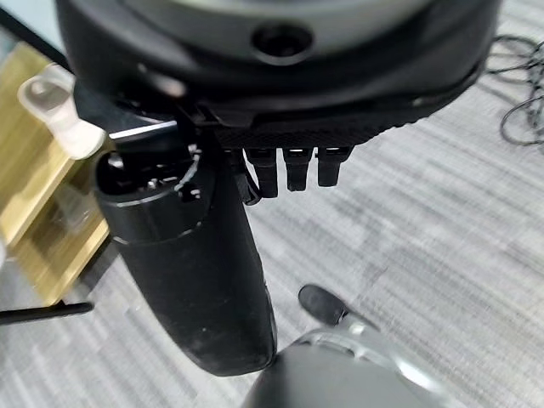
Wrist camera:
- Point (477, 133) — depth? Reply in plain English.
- Maybe 22.6 in.
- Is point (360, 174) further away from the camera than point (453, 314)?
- Yes
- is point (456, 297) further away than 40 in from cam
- No
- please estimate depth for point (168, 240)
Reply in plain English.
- Its depth is about 2.4 in.
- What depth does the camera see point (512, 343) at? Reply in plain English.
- It's about 18.8 in away.
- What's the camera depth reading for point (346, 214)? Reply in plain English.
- Maybe 24.3 in.
